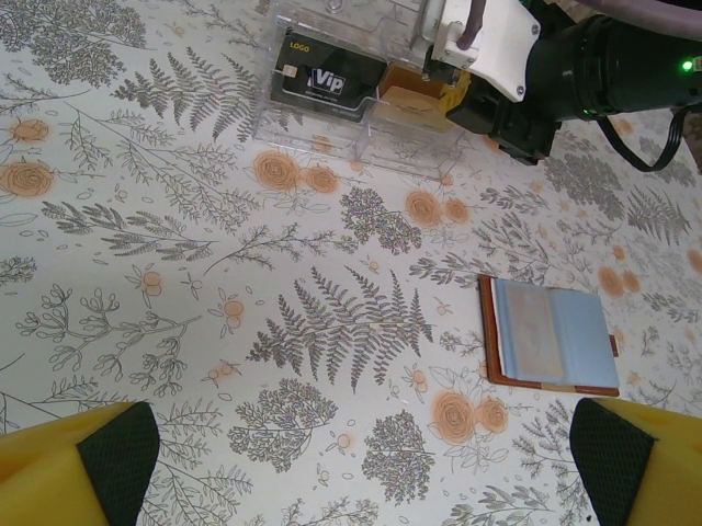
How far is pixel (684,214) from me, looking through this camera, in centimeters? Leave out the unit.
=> 65
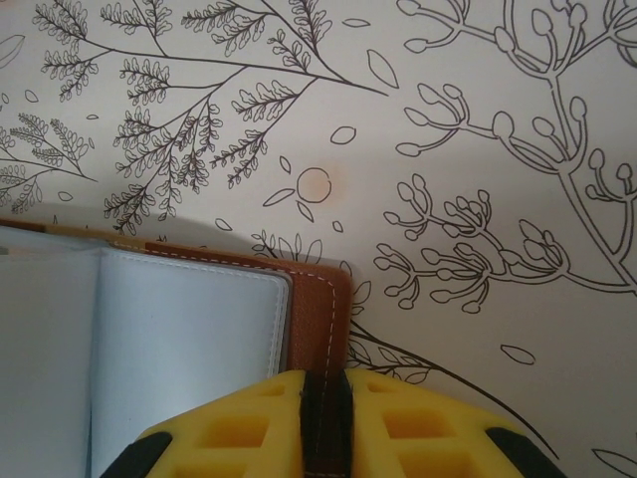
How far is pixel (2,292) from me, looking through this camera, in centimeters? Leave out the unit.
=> 8
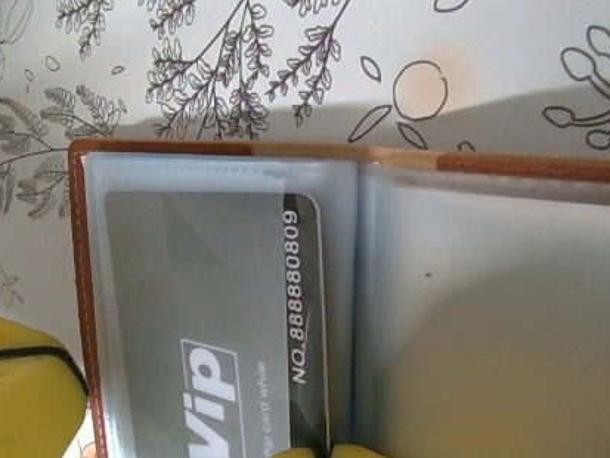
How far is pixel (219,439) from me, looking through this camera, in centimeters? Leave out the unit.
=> 10
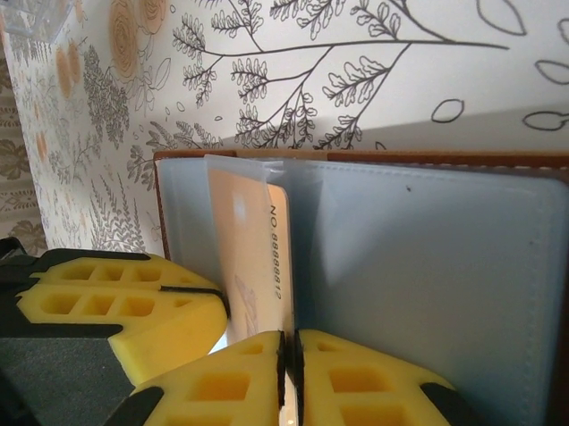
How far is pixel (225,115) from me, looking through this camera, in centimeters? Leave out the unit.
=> 12
